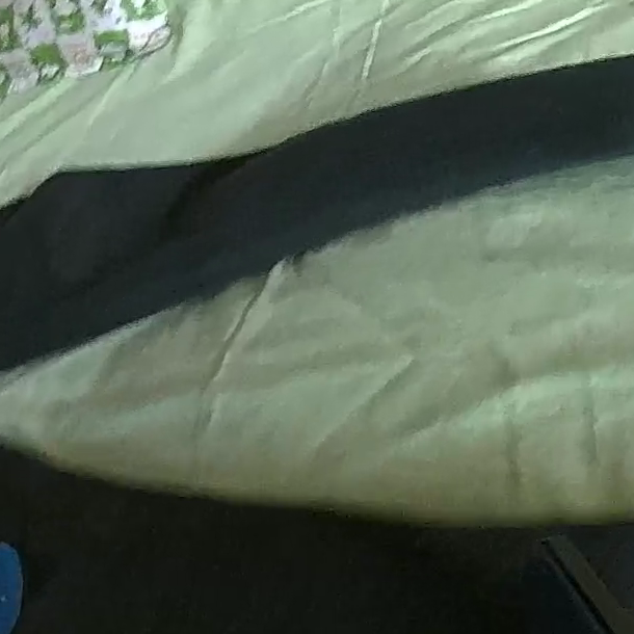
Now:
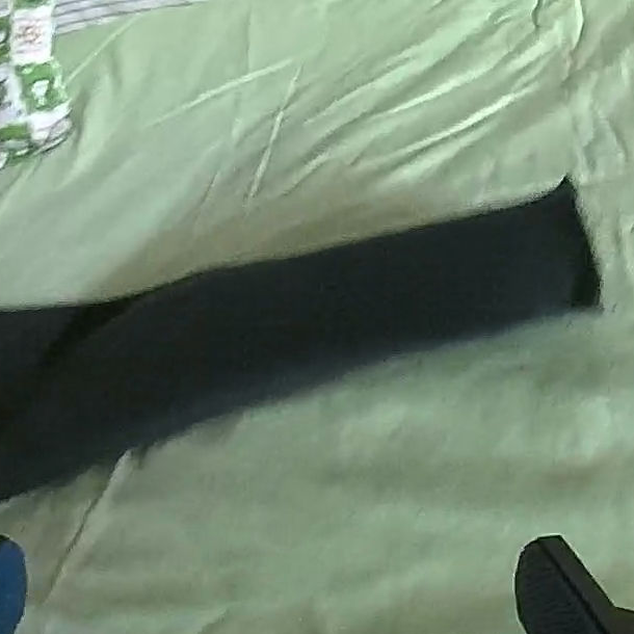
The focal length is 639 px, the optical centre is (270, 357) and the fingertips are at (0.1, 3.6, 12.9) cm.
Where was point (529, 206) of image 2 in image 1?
[633, 57]
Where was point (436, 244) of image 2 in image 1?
[562, 85]
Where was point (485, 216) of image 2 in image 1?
[599, 64]
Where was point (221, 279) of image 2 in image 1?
[364, 116]
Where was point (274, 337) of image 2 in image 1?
[424, 154]
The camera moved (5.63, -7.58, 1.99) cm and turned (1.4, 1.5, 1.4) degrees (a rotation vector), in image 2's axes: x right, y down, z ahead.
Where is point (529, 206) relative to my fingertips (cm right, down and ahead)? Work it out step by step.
In image 1: (633, 57)
Lens distortion: too large to triangulate
Estimated depth ≈ 21.1 cm
Right of the camera ≈ 9.3 cm
Down from the camera ≈ -5.4 cm
Offset = (right, down, depth) - fingertips = (9.3, -5.4, 21.1) - (0.1, 3.6, 12.9) = (9.2, -9.0, 8.2) cm
If I closed now, would that point be between the fingertips? no
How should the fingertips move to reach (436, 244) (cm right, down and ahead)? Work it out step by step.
In image 1: (562, 85)
Lens distortion: too large to triangulate
Estimated depth ≈ 22.3 cm
Right of the camera ≈ 6.0 cm
Down from the camera ≈ -4.1 cm
Offset = (right, down, depth) - fingertips = (6.0, -4.1, 22.3) - (0.1, 3.6, 12.9) = (5.9, -7.7, 9.4) cm
If I closed now, would that point be between the fingertips? no
